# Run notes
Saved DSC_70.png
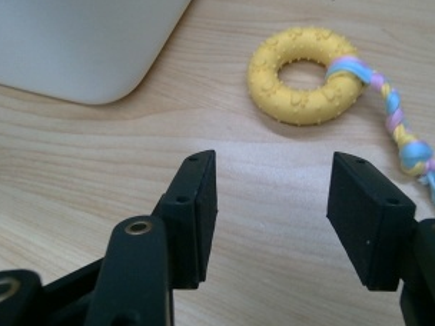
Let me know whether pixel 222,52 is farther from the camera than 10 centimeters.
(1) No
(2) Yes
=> 2
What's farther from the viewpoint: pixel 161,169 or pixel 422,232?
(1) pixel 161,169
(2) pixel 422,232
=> 1
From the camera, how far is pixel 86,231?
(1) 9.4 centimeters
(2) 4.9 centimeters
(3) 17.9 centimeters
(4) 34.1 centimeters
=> 3
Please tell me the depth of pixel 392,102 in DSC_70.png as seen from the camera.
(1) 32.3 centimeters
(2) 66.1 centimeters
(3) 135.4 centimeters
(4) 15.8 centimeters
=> 4
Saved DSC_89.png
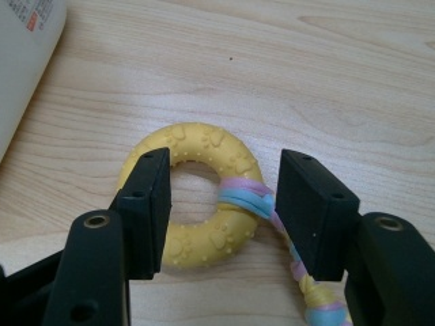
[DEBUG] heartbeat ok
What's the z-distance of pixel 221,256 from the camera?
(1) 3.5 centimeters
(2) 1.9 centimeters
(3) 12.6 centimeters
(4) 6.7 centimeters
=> 3
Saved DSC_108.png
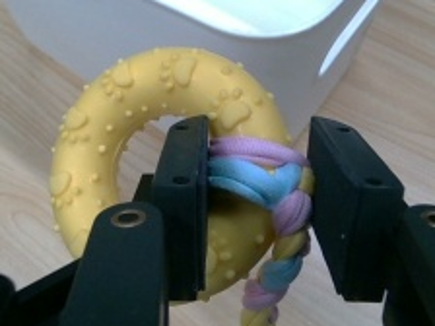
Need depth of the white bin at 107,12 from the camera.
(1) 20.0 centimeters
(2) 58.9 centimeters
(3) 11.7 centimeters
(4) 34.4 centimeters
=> 1
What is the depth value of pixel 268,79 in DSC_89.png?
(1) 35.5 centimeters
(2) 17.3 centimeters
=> 2
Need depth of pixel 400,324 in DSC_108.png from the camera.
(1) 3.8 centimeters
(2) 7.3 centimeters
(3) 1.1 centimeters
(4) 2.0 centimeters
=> 2
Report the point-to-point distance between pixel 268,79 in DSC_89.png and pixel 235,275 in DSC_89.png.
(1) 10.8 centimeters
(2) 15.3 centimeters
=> 1
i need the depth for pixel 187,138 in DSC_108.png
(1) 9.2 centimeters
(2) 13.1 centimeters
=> 1
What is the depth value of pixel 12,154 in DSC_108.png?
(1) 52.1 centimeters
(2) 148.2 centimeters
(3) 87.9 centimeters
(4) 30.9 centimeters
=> 4
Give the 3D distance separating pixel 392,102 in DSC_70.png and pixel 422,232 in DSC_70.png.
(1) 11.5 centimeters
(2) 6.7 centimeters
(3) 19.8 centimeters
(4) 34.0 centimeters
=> 1
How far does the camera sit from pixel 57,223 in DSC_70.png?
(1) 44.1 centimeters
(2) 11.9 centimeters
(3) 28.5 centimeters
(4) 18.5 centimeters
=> 4
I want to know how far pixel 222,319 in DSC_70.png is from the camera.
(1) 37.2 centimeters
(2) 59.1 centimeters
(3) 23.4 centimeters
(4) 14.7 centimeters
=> 4
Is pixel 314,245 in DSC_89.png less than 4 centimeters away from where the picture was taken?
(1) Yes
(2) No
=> 2
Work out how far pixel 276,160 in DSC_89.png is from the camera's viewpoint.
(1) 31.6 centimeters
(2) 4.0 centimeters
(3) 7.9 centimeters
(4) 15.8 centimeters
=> 4
